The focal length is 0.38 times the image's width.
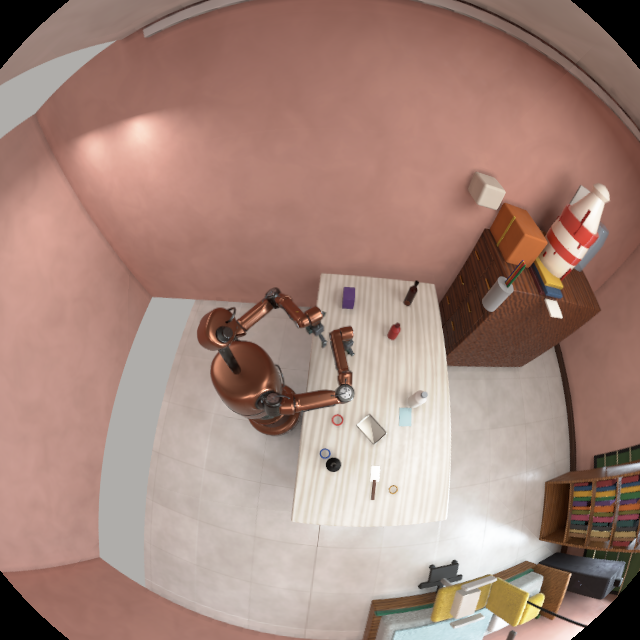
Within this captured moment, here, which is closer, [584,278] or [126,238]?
[584,278]

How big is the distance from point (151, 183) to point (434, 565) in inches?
170.36

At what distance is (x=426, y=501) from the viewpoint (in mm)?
1193

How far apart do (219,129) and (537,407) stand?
13.946 feet

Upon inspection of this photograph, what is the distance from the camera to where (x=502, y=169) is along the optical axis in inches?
43.33

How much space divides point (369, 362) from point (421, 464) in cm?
81.8

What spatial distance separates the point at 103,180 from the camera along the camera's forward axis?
131.8 cm

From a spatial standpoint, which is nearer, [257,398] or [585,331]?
[257,398]

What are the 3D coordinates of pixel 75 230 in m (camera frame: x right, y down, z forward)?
(-2.525, -0.924, 1.497)

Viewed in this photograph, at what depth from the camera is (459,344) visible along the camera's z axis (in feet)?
6.520

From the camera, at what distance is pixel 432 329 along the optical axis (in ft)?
5.996

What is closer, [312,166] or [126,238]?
[312,166]

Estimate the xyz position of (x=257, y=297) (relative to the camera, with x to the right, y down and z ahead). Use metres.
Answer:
(-0.734, -0.264, 2.806)

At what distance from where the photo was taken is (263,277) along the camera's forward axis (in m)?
2.467

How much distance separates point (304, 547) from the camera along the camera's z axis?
1584mm

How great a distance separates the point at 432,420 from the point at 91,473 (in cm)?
370.0

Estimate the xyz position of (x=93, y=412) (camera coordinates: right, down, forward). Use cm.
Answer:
(-266.3, 108.7, 185.2)

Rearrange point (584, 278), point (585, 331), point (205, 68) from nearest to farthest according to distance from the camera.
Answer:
point (205, 68) < point (584, 278) < point (585, 331)

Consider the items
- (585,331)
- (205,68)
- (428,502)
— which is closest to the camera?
(205,68)

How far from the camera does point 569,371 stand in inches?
84.57

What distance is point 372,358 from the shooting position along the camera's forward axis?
1721 millimetres

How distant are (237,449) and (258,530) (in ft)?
2.836

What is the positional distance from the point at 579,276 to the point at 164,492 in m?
4.715
